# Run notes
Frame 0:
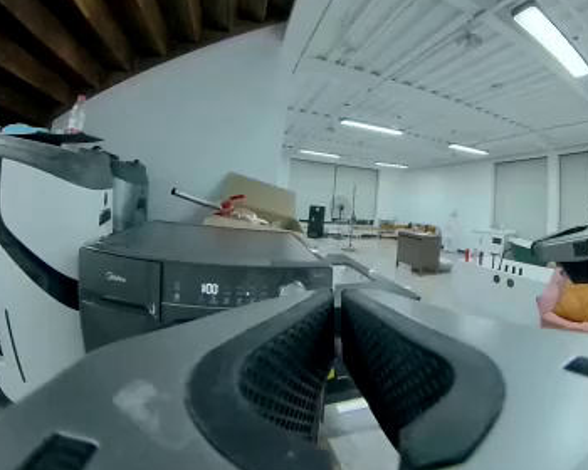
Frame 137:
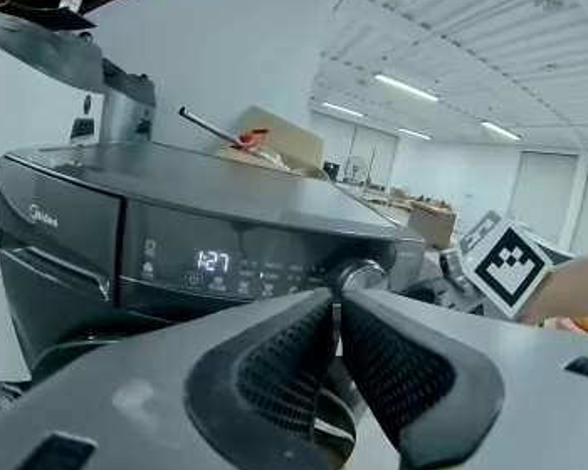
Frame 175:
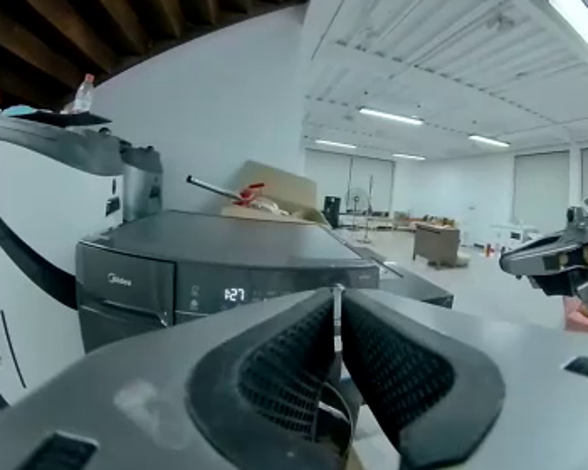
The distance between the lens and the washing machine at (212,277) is 0.44 m.
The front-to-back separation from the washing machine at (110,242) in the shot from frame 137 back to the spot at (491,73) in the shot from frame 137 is 1.88 m.
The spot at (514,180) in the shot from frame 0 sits 4.18 m from the camera.
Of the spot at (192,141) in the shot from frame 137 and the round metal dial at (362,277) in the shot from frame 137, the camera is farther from the spot at (192,141) in the shot from frame 137.
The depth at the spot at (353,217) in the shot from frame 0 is 5.73 m.
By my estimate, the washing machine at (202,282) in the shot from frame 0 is 0.54 m from the camera.
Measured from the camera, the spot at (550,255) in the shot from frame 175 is 0.22 m away.
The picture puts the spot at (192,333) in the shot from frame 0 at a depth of 0.08 m.
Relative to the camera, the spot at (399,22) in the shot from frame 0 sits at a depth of 1.49 m.
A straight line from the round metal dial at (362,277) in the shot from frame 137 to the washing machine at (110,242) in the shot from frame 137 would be 0.28 m long.
